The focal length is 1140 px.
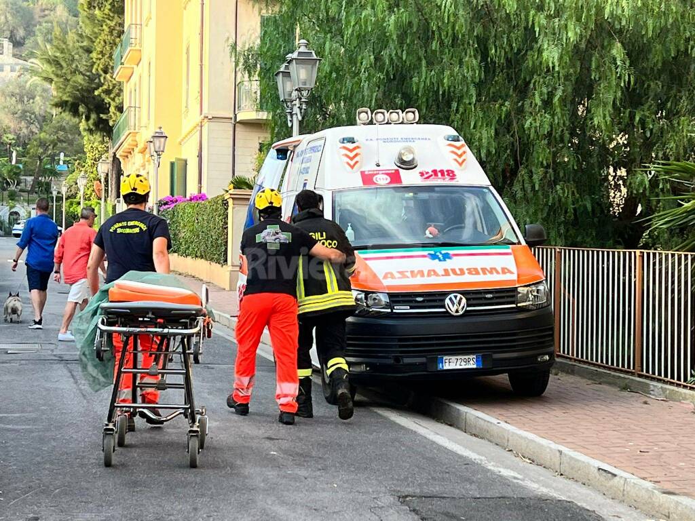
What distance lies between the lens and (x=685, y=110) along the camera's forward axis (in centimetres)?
1471

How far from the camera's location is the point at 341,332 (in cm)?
960

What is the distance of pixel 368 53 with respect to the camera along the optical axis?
15617 mm

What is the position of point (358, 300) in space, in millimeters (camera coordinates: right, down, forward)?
(98, 349, 10047)

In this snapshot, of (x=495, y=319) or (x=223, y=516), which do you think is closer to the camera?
(x=223, y=516)

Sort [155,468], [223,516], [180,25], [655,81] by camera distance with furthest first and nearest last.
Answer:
[180,25] → [655,81] → [155,468] → [223,516]

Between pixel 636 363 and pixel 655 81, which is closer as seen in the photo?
pixel 636 363

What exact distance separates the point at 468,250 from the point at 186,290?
362 cm

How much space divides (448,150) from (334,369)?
325cm

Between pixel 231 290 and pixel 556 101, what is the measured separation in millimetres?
14099

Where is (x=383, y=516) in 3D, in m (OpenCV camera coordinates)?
(0.20, 1.40, 6.25)

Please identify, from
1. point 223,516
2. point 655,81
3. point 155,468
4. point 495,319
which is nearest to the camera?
point 223,516

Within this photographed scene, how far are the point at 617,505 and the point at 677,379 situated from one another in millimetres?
4224

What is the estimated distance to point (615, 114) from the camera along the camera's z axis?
15.1 metres

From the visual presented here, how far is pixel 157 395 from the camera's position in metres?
8.73

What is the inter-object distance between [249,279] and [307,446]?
1.52m

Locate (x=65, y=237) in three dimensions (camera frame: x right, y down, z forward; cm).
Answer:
(-401, -32, 1627)

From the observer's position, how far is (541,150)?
14516 mm

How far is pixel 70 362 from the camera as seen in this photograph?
42.9 ft

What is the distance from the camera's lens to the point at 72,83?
59.1m

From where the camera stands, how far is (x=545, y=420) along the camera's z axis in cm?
936

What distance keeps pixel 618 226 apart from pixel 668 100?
73.2 inches

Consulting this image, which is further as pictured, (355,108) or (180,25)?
(180,25)
